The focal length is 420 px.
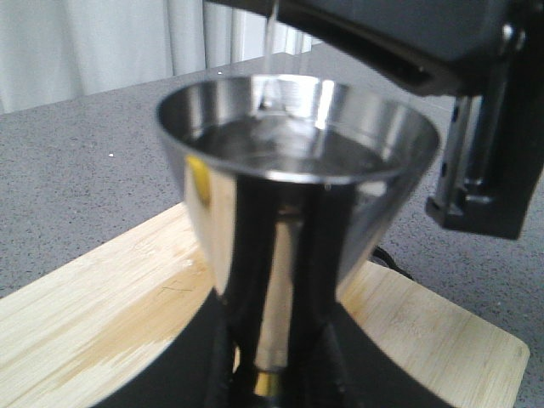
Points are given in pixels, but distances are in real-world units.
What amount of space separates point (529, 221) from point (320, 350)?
1.416 ft

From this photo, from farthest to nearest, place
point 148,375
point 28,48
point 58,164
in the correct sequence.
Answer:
1. point 28,48
2. point 58,164
3. point 148,375

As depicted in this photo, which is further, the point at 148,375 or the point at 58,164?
the point at 58,164

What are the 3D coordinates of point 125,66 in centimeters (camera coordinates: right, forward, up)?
(-21.5, 61.8, 17.6)

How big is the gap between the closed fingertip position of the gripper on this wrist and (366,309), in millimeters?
193

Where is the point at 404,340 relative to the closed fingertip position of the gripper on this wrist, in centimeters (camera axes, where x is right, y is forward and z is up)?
(8.5, 15.6, -6.6)

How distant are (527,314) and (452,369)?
0.109m

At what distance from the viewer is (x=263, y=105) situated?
0.340 feet

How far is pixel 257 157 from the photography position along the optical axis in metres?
0.104

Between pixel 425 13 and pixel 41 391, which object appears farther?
pixel 41 391

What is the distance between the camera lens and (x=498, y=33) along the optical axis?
83 millimetres

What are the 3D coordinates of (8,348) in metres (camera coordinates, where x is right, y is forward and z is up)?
(-0.153, 0.245, -0.094)

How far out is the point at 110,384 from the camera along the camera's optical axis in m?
0.233

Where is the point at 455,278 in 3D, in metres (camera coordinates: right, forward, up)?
(0.151, 0.350, -0.076)

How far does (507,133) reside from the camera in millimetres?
99

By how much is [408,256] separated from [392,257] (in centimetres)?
1.5

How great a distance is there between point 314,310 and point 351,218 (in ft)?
0.075

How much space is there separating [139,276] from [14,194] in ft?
0.593

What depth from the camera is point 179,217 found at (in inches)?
14.02

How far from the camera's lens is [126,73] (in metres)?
0.623

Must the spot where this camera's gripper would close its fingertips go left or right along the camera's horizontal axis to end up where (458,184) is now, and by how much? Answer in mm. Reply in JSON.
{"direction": "right", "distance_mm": 47}

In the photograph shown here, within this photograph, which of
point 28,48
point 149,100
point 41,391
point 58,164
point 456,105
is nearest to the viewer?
point 456,105

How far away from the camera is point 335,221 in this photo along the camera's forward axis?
0.060 metres

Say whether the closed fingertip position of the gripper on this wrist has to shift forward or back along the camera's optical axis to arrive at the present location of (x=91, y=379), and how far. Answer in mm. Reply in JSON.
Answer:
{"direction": "forward", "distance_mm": 118}

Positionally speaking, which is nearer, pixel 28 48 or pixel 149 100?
pixel 28 48

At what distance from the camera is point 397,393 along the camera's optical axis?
0.063 meters
